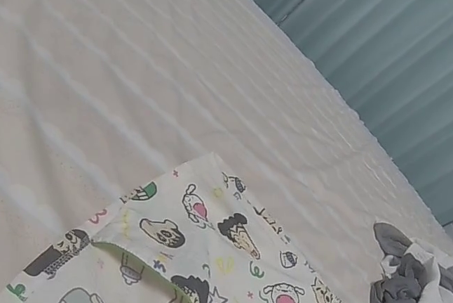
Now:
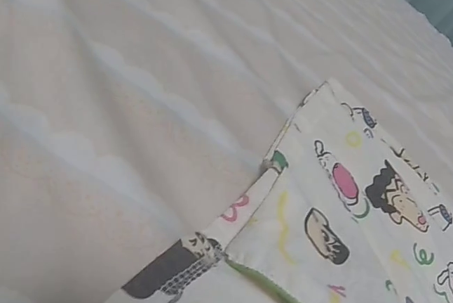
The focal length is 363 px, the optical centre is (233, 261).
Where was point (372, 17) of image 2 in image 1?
[276, 95]
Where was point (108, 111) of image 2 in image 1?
[47, 173]
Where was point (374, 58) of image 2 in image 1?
[263, 134]
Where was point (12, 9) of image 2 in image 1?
out of view
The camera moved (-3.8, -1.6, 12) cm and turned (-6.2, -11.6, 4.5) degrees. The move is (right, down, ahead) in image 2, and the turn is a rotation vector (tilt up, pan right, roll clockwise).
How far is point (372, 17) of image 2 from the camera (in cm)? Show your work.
Same point in image 1: (276, 95)
Lens distortion: too large to triangulate
Depth ≈ 51.7 cm
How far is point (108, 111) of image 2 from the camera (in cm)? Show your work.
Same point in image 1: (47, 173)
Lens distortion: too large to triangulate
Depth ≈ 17.5 cm
